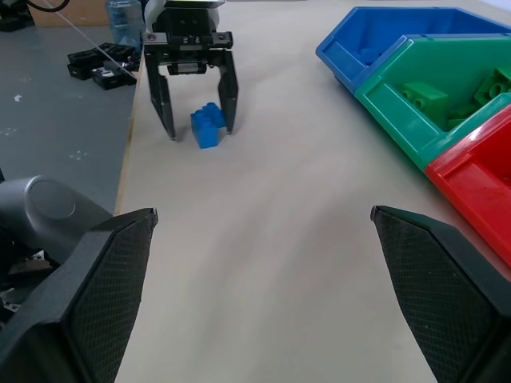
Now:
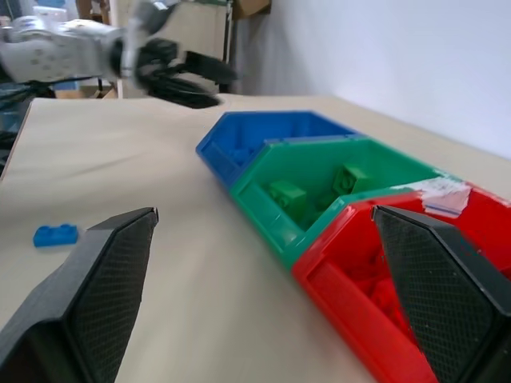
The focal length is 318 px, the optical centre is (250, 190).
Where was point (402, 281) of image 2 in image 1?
on the gripper
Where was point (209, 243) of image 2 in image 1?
[332, 142]
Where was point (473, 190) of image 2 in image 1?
out of view
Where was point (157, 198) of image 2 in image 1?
[278, 98]
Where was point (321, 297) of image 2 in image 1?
[459, 198]
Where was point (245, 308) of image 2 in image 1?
[371, 201]
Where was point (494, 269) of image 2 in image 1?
on the gripper
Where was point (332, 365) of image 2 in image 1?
hidden
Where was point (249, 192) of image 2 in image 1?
[380, 92]
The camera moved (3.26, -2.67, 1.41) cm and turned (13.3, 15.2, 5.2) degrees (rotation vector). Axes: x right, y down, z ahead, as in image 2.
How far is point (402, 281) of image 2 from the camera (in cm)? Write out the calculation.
In image 1: it moves with the camera, so can't triangulate
Estimated depth ≈ 8.6 cm
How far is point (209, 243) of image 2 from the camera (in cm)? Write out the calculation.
In image 1: (332, 142)
Lens distortion: small
With the camera's turn undone = (332, 142) rotated by (-13.3, -15.2, -5.2) degrees = (244, 214)
Shift in x = 244 − 209 = 35 px
Pixels from centre = 244 − 250 = -6 px
Depth = (focal length × move right − pixels from centre × move ahead) / shift = (318 × 3.26 − (-6) × 1.41) / 35 = (1036.68 − (-8.46)) / 35 = 1045.14 / 35 = 29.9 cm
